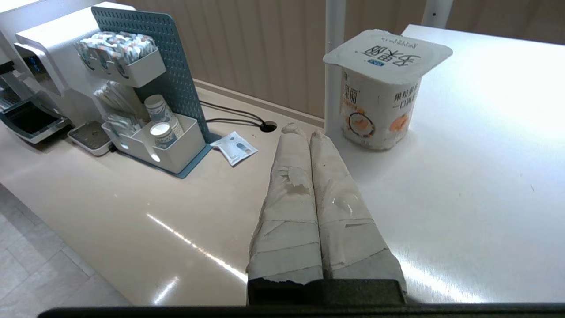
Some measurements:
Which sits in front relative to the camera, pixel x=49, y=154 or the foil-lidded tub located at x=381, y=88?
The foil-lidded tub located at x=381, y=88.
